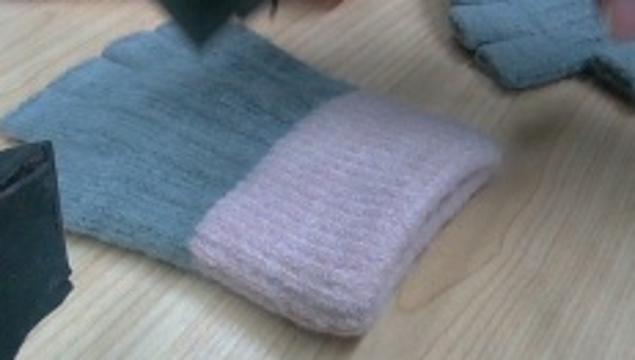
Query: Estimate the extra distance from the camera to the surface at column 523, row 144 compared with the surface at column 268, row 215. Give it in meters.
Result: about 0.037 meters
Query: What distance is the pink cuff at column 339, row 212 from the camera at? Give it in meters.
Result: about 0.157 meters
Query: Determine the distance from the surface at column 325, row 147 to the pink cuff at column 339, row 212. Give it in meters.
Result: about 0.026 meters
Query: How far would I have to move to get from the surface at column 606, row 347 to the surface at column 331, row 325 in a straight line? Give it in meters.
Result: about 0.064 meters
Query: Is the surface at column 325, row 147 farther from the camera than the surface at column 331, row 325?
Result: yes
Query: Work out how far the surface at column 474, row 300 is from the surface at column 523, row 144. Give it in meters.
Result: about 0.067 meters
Query: Please tell me the depth of the surface at column 606, row 347 as seen from the camera. Give it in meters.
Result: about 0.143 meters
